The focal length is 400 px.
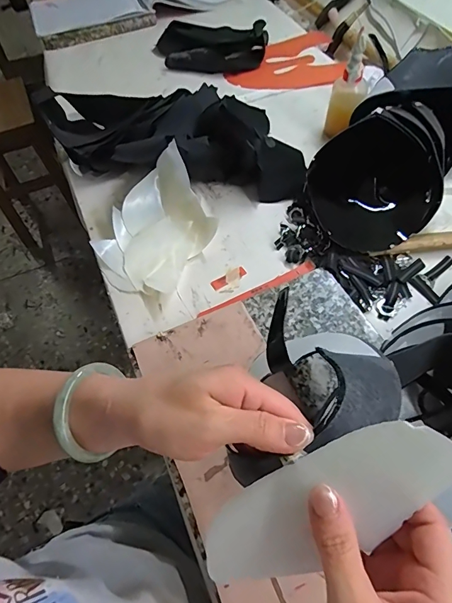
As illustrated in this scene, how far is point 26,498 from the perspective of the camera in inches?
42.53

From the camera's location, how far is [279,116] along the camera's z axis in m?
0.772

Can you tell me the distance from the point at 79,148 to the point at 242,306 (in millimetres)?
417

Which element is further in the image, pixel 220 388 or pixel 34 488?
pixel 34 488

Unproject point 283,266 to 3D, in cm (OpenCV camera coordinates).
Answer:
(8.2, -5.0, 57.1)

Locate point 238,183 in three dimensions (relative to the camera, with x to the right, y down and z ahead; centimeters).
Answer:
(2.1, -20.0, 67.7)

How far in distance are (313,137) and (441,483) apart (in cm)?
66.9

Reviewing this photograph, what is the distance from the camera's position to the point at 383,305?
520mm

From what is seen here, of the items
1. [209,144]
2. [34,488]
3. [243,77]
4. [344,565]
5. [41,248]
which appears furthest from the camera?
[41,248]

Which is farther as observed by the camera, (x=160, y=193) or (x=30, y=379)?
(x=160, y=193)

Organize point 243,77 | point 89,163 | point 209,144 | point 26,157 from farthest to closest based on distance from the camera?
point 26,157 > point 243,77 > point 89,163 > point 209,144

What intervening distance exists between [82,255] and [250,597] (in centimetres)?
141.2

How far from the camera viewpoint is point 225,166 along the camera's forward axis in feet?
2.141

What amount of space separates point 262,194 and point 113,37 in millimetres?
714

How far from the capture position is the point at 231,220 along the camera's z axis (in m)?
0.625

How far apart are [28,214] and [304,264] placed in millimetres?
1506

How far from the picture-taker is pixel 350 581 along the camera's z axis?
196 millimetres

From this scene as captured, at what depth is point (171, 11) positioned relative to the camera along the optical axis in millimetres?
1028

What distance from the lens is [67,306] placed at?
1444 millimetres

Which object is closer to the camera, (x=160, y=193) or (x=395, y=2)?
(x=160, y=193)

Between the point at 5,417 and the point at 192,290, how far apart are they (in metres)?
0.307

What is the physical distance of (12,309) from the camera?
1.438 metres

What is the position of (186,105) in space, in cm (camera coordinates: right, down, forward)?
(-7.0, -34.1, 69.7)
